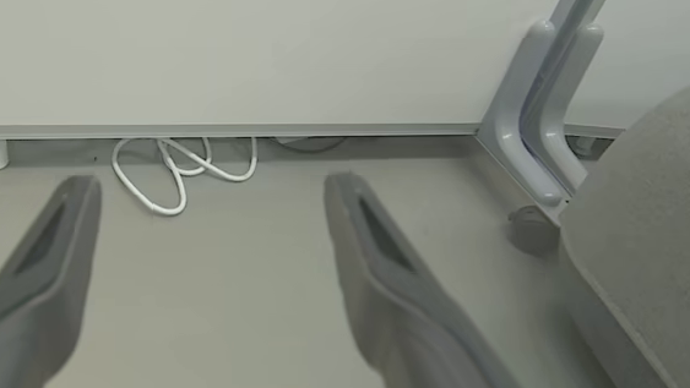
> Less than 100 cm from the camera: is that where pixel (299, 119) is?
Yes.
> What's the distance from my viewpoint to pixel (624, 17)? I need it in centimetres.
The camera is 85.6 cm from pixel (624, 17).
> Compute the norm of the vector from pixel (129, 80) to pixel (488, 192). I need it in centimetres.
Around 53.7 cm.
